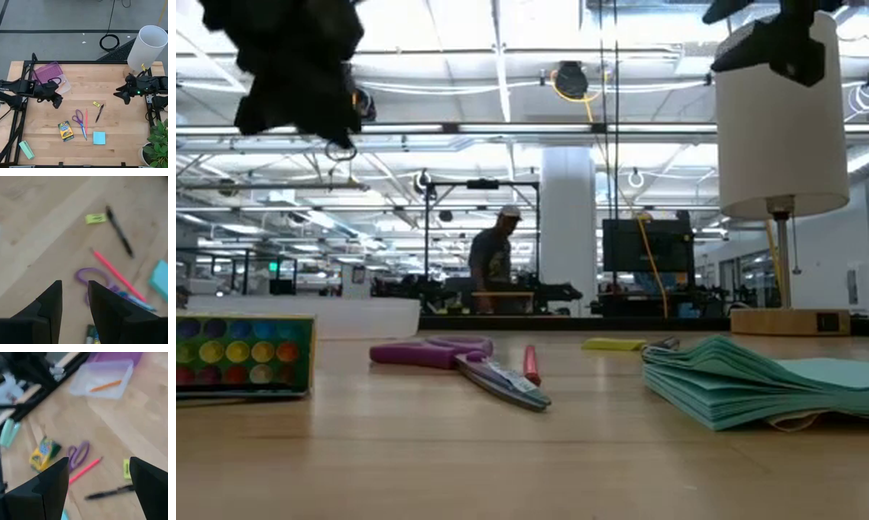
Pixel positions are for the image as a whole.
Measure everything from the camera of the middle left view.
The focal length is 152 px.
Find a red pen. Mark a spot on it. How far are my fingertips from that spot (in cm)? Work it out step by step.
Where the fingertips would meet: at (76, 288), depth ~ 11.0 cm
Red pen: at (115, 274), depth ~ 32.7 cm
Forward = object depth - fingertip depth = 32.7 - 11.0 = 21.7 cm
Right of the fingertips ~ 10.4 cm
Down from the fingertips ~ 1.0 cm
Distance = sqrt(forward**2 + right**2 + down**2) = sqrt(21.7**2 + 10.4**2 + 1.0**2) = 24.1 cm
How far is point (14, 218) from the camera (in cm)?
28.4
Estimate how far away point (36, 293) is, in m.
0.263
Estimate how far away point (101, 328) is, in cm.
8.1
